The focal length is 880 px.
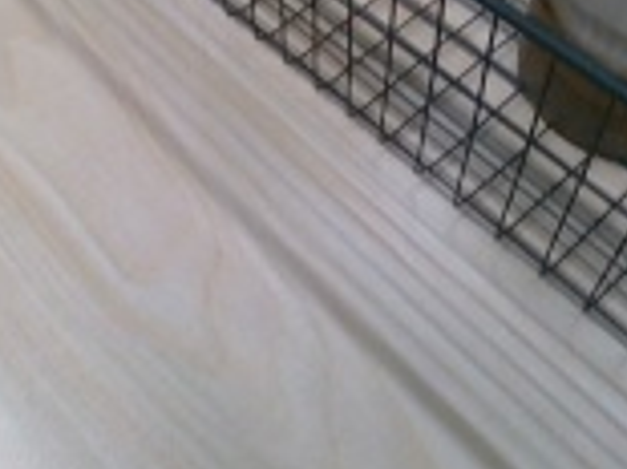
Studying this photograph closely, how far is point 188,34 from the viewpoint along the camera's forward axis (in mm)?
262

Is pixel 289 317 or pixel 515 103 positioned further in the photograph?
pixel 515 103

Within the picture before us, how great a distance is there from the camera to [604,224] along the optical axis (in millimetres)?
230

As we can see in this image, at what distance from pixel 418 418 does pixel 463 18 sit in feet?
0.40

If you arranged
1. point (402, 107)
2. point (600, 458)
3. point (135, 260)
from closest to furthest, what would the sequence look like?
point (600, 458) → point (135, 260) → point (402, 107)

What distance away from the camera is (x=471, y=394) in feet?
0.69

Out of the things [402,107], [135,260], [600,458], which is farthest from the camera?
[402,107]

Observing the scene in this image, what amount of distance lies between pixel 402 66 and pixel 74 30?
101 mm

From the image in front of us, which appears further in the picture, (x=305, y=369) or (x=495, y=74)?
(x=495, y=74)

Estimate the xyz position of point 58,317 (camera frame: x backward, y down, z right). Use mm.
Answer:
(-218, 21, -64)

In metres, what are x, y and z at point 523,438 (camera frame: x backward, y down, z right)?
(-0.204, 0.044, 0.046)

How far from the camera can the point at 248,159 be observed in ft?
0.79

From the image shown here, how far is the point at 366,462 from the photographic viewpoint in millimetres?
202

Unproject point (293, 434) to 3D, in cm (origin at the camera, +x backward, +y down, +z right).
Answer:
(-20.5, 4.5, -0.5)

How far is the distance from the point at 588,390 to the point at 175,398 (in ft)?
0.31

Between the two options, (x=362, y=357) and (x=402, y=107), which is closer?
(x=362, y=357)

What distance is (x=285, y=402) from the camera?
0.682 ft

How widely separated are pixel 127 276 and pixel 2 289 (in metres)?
0.03

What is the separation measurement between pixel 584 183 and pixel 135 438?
0.12m

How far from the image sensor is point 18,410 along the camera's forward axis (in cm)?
20.7

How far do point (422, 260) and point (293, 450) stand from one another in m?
0.06

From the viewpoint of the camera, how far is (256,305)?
8.65 inches

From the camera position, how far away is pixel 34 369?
212 millimetres
